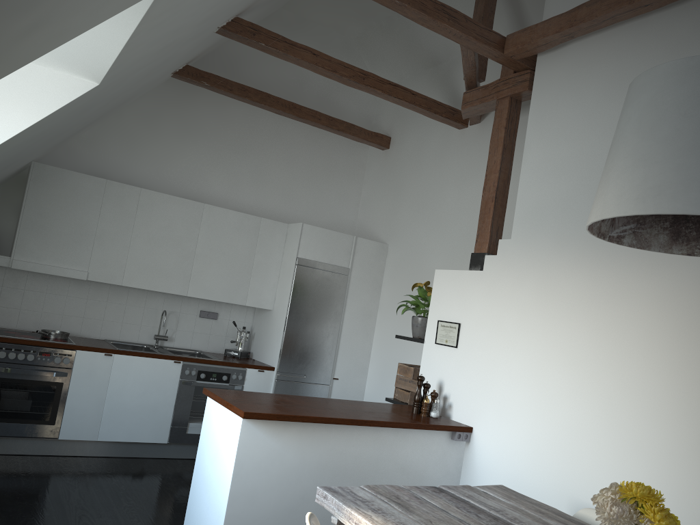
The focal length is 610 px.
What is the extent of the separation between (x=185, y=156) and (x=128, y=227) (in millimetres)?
1095

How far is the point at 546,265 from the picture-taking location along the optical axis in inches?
152

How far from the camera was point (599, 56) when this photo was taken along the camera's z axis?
381 centimetres

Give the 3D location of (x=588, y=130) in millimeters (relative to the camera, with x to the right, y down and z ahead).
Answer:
(1488, -824, 3776)

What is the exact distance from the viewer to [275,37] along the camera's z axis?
4778 mm

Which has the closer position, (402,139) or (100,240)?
(100,240)

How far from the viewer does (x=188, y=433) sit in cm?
547

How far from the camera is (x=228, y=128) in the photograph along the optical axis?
6.43 metres

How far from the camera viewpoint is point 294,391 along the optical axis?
5.99m

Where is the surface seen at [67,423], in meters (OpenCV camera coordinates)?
(-2.32, 1.32, 4.97)

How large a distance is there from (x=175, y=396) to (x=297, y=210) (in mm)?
2487

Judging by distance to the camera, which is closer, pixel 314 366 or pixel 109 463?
pixel 109 463

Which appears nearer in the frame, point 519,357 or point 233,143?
point 519,357

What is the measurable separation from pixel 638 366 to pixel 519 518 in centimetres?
114

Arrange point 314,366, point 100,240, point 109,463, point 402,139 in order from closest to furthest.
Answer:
1. point 109,463
2. point 100,240
3. point 314,366
4. point 402,139

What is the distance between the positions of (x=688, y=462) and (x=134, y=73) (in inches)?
154

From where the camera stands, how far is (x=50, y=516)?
3752mm

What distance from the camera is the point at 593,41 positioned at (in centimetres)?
388

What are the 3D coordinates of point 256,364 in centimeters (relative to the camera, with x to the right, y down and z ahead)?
(-91, 99, 593)

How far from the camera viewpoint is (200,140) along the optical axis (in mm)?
6272

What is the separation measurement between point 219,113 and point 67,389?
10.2ft

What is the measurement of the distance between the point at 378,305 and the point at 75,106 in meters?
3.74

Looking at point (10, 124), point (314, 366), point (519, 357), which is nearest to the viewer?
point (10, 124)
